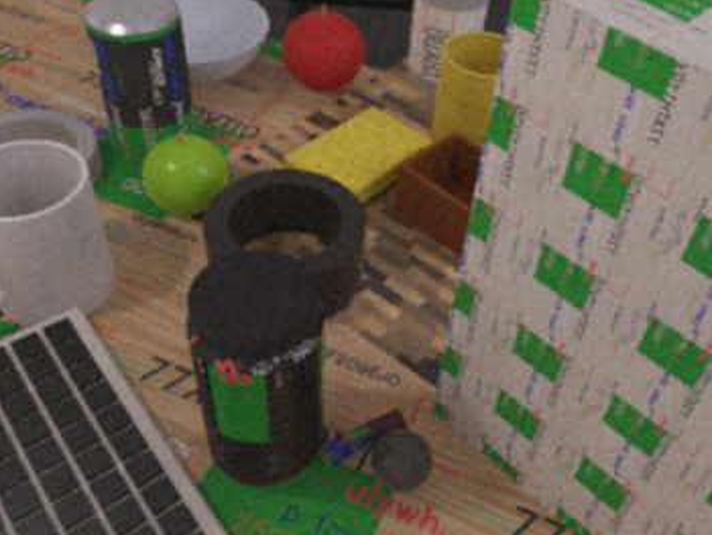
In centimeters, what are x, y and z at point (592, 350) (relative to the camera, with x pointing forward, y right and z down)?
(32.9, 10.6, 3.7)

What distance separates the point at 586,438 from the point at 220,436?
7.30 inches

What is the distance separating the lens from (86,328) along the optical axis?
48.5cm

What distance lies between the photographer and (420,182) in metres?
0.547

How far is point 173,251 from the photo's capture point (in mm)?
553

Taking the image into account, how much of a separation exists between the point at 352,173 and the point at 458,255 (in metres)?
0.104

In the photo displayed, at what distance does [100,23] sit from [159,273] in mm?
178

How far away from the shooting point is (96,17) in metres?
0.536

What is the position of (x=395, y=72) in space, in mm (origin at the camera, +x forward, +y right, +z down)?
(730, 39, -191)

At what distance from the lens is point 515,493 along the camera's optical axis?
0.430m

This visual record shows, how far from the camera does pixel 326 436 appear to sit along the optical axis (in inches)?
17.84

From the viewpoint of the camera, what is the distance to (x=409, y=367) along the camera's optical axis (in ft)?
1.603

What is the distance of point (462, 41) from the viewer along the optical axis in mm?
603

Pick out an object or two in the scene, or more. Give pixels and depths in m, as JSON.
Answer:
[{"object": "can", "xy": [141, 68], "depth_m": 0.551}, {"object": "ball", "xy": [401, 460], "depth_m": 0.407}, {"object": "battery", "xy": [361, 438], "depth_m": 0.437}]
